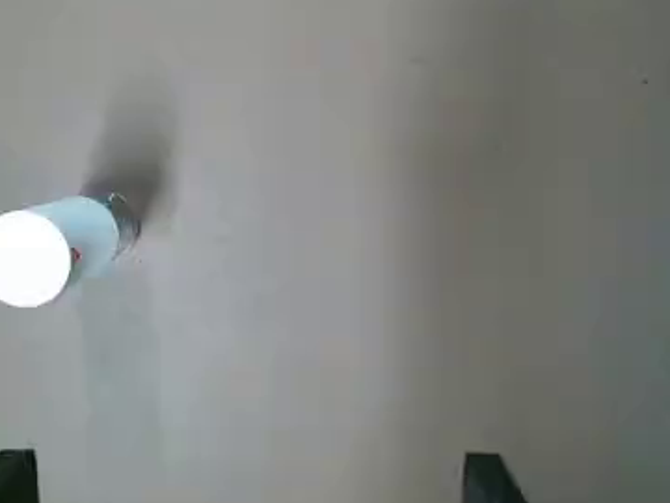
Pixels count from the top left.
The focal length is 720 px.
Q: What's the depth of the spot at x=285, y=92 in this frame?
A: about 598 millimetres
Q: Depth reading at the spot near x=41, y=250?
A: about 433 millimetres
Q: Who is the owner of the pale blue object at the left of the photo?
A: The photo does not show who owns the object, so I cannot tell.
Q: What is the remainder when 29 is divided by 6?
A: The remainder is 5
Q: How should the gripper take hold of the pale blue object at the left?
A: It should close gently around the sides and keep the object steady while lifting.
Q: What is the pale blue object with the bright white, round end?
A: Apparently a cylindrical container
Q: The spot at x=460, y=461 — depth?
A: about 651 millimetres
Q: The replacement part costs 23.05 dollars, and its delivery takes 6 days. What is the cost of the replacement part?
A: The replacement part costs 23.05 dollars.
